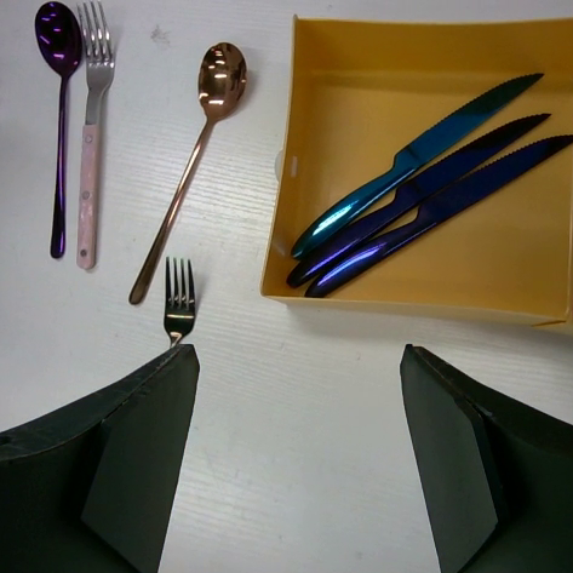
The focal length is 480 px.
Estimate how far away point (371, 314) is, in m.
0.336
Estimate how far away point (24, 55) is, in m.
0.407
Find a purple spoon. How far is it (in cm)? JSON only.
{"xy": [59, 36], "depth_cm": 38.1}
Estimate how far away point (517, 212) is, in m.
0.325
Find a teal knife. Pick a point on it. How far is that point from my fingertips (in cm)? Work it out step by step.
Where the fingertips would meet: at (296, 355), depth ≈ 14.9 cm
Teal knife: at (465, 120), depth ≈ 33.6 cm
Ahead = object depth − fingertip depth = 33.6 − 14.9 = 18.7 cm
Right of the fingertips ≈ 12.0 cm
Down from the fingertips ≈ -14.0 cm
Total distance = √(ahead² + right² + down²) = √(18.7² + 12.0² + (-14.0)²) = 26.3 cm
